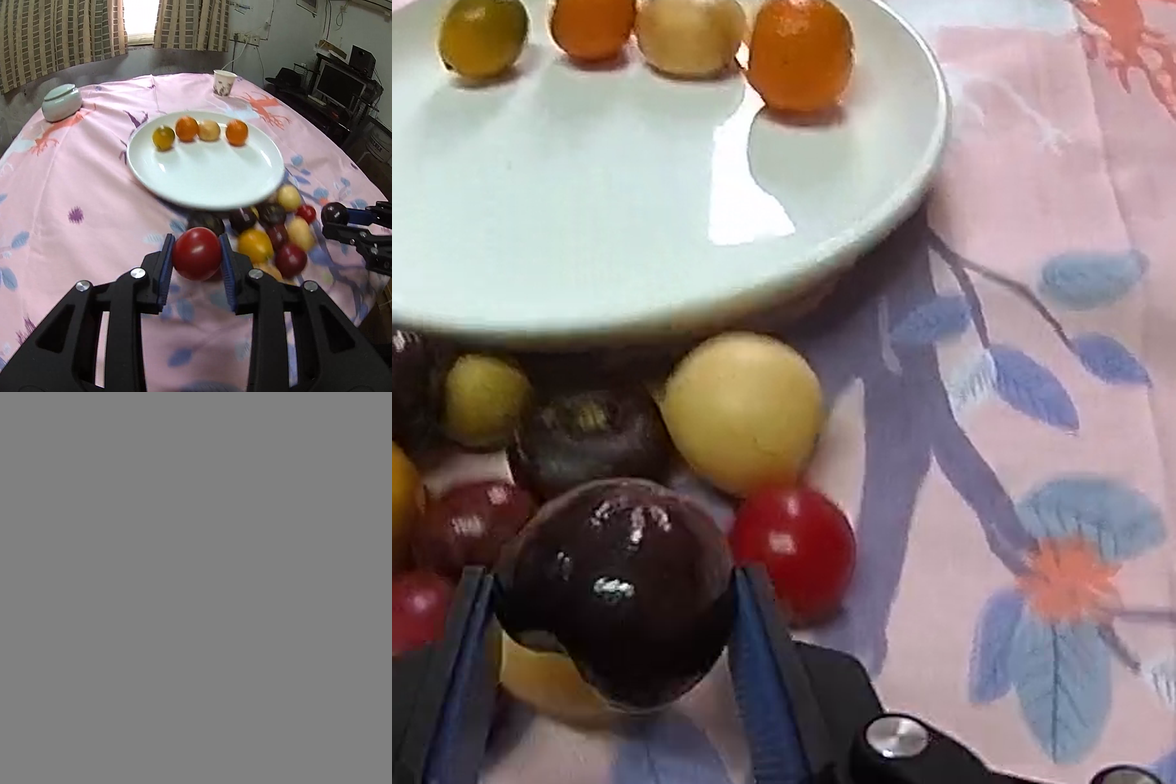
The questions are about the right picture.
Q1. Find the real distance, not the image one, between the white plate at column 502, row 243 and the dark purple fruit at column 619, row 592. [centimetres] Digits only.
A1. 18.2

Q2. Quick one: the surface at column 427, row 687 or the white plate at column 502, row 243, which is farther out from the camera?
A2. white plate at column 502, row 243

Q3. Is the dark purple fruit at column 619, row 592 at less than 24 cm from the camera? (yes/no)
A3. Yes.

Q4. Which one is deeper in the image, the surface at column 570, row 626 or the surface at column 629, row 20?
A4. surface at column 629, row 20

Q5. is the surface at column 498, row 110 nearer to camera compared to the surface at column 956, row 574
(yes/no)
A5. No.

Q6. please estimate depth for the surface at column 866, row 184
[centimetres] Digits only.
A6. 26.4

